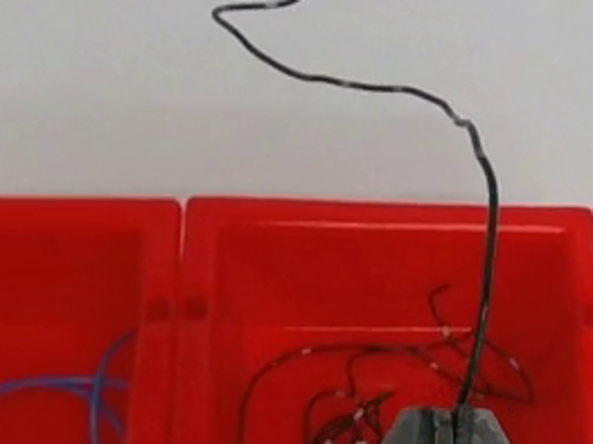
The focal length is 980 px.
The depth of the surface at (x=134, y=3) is 421 mm.
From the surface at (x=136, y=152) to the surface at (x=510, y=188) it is 143 mm.
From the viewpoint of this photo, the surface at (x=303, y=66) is 406 mm away.
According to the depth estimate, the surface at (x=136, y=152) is 389 mm from the camera.
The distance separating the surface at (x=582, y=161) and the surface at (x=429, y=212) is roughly 126 mm.
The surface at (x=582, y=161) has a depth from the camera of 384 mm.
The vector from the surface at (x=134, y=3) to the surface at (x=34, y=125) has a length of 67 mm.
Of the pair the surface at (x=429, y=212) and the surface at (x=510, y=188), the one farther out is the surface at (x=510, y=188).
